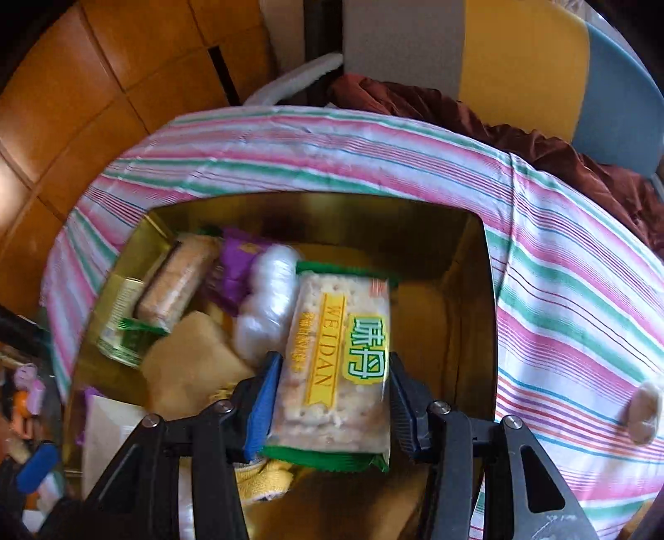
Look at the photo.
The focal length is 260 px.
**What depth does the camera see the spot at 232,304 at, in millimeters? Return JSON.**
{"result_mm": 156}

**What depth does the camera see the spot at 150,457 at, in millimeters? Return JSON.**
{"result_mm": 48}

**What depth does the camera see the spot at 533,319 at, in millimeters? Return JSON.**
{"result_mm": 143}

**What depth does the camera see the spot at 284,431 at, in millimeters? Return JSON.**
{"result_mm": 91}

**What depth does the camera see the spot at 362,119 at, in millimeters? Return JSON.**
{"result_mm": 271}

**What depth does the camera see the spot at 439,375 at, in millimeters? Return JSON.**
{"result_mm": 136}

